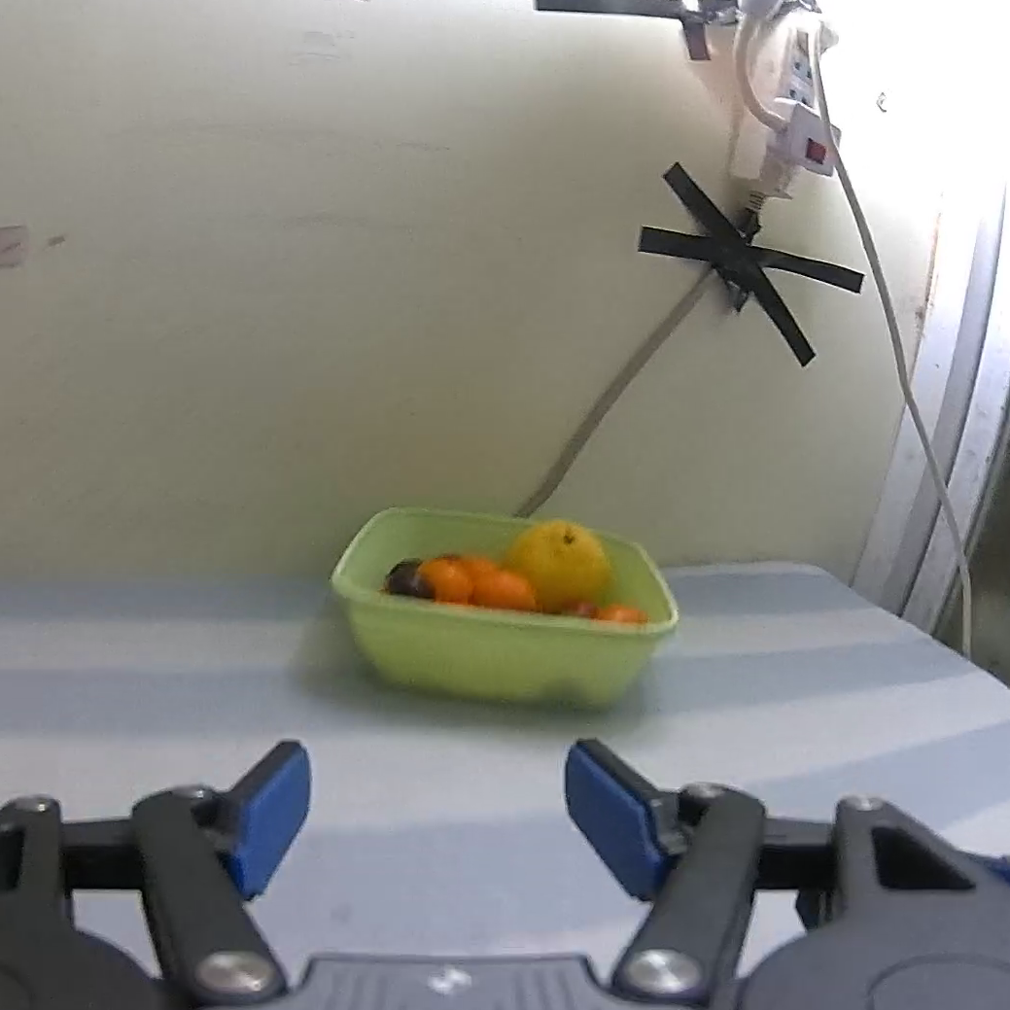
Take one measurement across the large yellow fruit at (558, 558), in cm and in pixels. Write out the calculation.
Real size ≈ 5.7 cm
Endpoints: (533, 527), (592, 602)
Apparent size = √((592 - 533)² + (602 - 527)²) = 95 px
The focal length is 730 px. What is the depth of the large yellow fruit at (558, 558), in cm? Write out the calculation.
Depth = focal length × real size / apparent size = 730 × 5.7 / 95 = 43.8 cm
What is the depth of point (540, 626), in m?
0.323
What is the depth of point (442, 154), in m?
0.391
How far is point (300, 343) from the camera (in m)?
0.422
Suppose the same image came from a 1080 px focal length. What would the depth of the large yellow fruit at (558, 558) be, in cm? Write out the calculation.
Depth = focal length × real size / apparent size = 1080 × 5.7 / 95 = 64.8 cm
